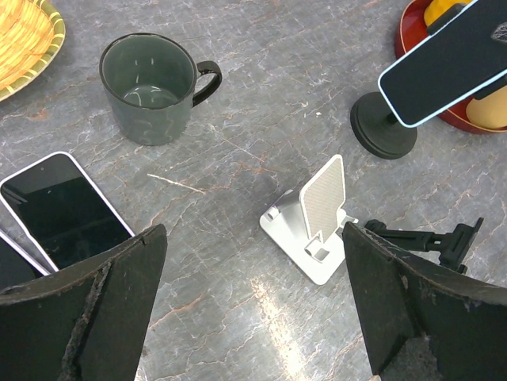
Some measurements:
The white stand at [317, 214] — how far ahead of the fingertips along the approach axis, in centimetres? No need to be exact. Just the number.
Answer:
9
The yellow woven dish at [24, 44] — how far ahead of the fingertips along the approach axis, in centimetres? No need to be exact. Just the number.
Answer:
27
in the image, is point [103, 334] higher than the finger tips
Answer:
No
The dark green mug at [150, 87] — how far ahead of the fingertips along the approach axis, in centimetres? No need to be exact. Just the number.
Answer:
25
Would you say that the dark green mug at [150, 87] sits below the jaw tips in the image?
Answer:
No
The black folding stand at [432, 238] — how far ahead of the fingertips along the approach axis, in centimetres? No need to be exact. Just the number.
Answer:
9
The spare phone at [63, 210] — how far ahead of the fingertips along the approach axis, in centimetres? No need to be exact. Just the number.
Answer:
10
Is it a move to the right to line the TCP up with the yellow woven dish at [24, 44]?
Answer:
No
